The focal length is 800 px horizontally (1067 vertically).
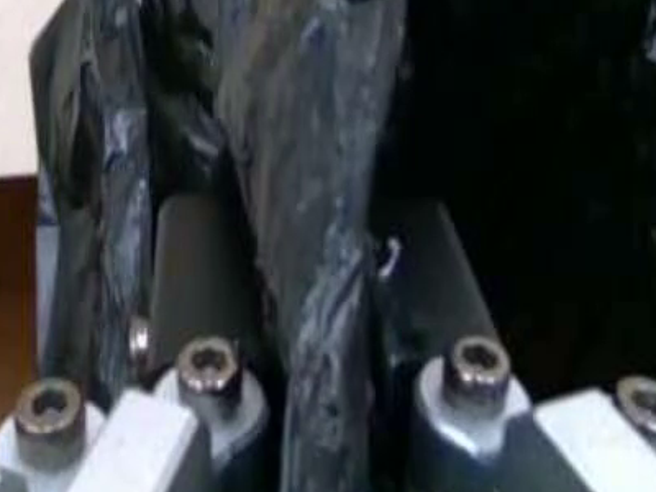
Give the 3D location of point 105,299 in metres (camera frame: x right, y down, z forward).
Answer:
(-0.036, 0.006, 0.125)

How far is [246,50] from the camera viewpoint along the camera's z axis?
0.377ft

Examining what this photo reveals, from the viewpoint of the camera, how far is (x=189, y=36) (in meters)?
0.14

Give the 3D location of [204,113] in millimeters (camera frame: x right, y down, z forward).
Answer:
(-21, -17, 132)

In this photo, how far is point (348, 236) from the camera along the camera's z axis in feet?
0.32

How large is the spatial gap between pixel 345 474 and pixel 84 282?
61 millimetres

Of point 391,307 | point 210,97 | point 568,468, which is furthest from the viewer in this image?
point 210,97

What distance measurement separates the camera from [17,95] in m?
0.24

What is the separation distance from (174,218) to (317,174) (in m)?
0.03

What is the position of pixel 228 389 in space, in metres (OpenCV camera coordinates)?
(-0.012, 0.013, 0.096)

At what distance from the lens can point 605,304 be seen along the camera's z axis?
0.657ft

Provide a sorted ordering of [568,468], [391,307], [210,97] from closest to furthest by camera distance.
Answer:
[568,468] < [391,307] < [210,97]

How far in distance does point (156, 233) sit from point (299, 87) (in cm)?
2.9

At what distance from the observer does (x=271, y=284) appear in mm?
103

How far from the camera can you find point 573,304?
200 millimetres

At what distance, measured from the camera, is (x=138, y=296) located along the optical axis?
0.401 ft

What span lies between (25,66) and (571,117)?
158 mm

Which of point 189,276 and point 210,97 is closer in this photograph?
point 189,276

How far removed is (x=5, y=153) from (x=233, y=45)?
0.540 feet

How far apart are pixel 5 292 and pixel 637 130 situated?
442 millimetres

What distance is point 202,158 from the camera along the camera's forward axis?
128mm

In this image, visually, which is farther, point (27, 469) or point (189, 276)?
point (189, 276)
